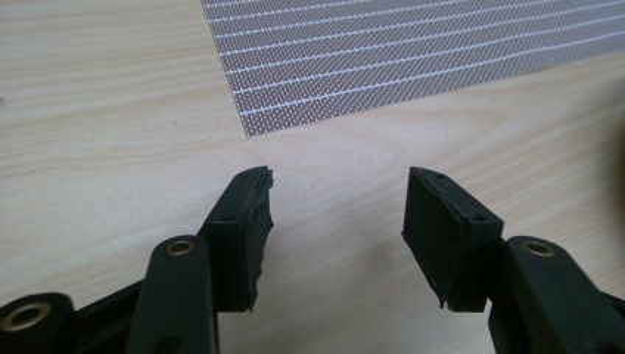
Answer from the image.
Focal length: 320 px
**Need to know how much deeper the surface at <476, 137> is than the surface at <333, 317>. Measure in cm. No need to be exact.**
4

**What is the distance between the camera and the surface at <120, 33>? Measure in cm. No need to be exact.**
16

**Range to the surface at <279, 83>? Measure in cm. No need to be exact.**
15

